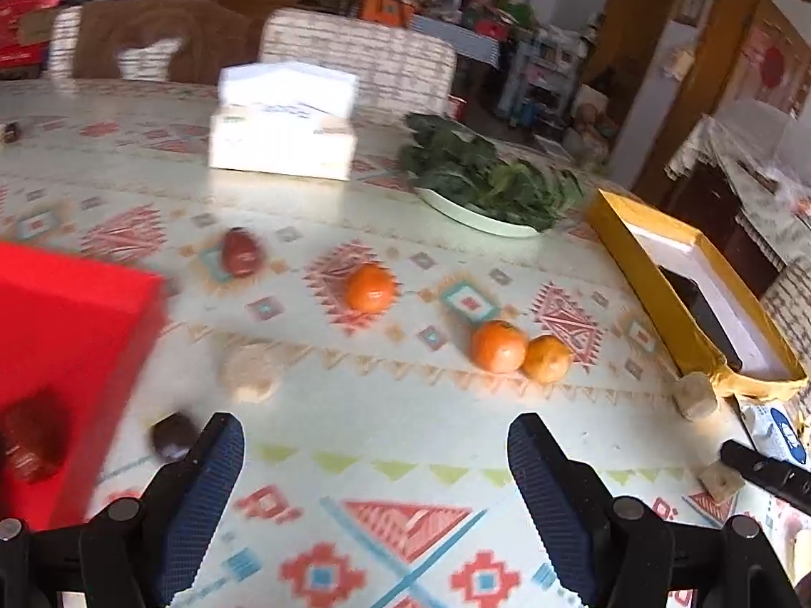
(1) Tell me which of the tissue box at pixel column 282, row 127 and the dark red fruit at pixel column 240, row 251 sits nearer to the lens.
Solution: dark red fruit
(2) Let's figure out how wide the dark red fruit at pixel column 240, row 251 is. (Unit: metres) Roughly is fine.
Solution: 0.03
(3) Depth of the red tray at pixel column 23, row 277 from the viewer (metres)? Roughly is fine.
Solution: 0.23
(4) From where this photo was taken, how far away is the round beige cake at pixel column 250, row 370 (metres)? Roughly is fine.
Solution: 0.22
